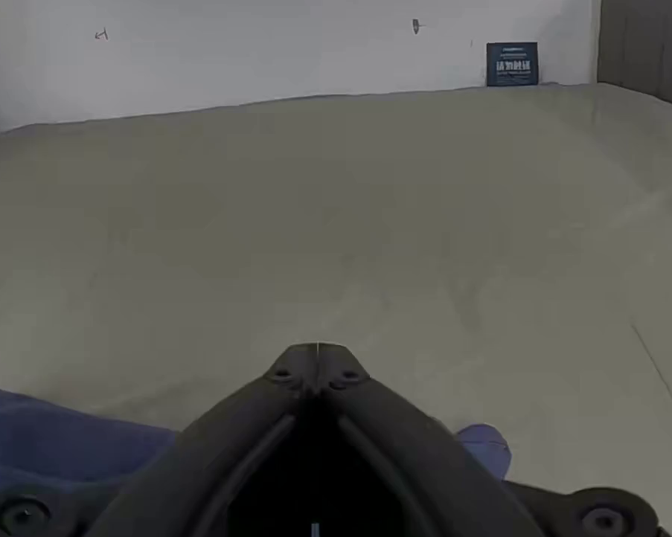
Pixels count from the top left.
Input: Which is farther out, the spot at (277, 102) or the spot at (338, 289)?
Output: The spot at (277, 102), by depth.
Input: Please compare the spot at (3, 364) and the spot at (224, 171) and say which is nearer to the camera.
Output: Pretty sure it's the spot at (3, 364).
Input: Taking the spot at (611, 429) as the reference, how far behind it is the spot at (69, 384) in depth in metres?
Output: The gap is 0.064 m.
Input: the spot at (62, 96) further than 2.5 m from cam
Yes or no?
Output: No.
Input: Length of the straight line joining the spot at (62, 96) and the spot at (277, 102) in metres?
Output: Best guess: 0.786 m.
Input: From the spot at (69, 384), how far is the spot at (611, 429) in metres?
Output: 0.477 m or so.
